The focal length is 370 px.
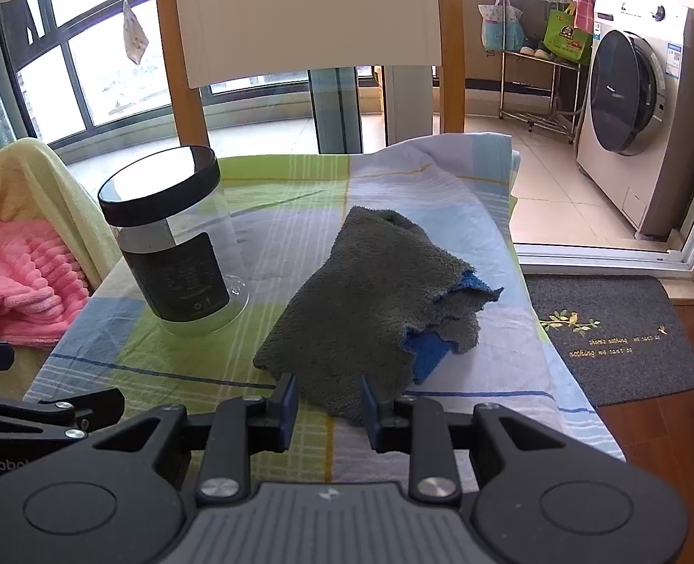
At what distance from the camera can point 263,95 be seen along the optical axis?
2.21 metres

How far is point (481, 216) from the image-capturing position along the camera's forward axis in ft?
1.13

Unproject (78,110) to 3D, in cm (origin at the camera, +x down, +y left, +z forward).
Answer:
(-134.2, 202.9, 206.6)

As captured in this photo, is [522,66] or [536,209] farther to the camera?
[522,66]

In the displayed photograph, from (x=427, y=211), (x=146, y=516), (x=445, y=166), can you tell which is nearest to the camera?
(x=146, y=516)

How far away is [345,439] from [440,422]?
0.13m

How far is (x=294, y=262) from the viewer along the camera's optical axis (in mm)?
320

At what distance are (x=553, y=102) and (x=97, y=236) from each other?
2.37 m

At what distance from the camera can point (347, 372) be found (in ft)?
0.70

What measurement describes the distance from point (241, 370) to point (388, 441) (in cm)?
16.9

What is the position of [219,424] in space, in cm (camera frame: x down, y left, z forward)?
(3.2, 2.8, 7.5)

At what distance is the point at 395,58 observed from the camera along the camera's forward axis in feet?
1.22

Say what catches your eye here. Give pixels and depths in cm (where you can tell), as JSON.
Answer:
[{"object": "washing machine", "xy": [644, 104]}, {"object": "doormat", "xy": [614, 332], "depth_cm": 71.6}]

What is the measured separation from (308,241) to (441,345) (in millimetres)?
172

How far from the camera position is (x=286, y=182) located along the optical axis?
437mm

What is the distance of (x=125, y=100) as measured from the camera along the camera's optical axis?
6.847 ft

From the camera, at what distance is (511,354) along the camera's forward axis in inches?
8.92

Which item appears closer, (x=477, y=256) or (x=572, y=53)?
(x=477, y=256)
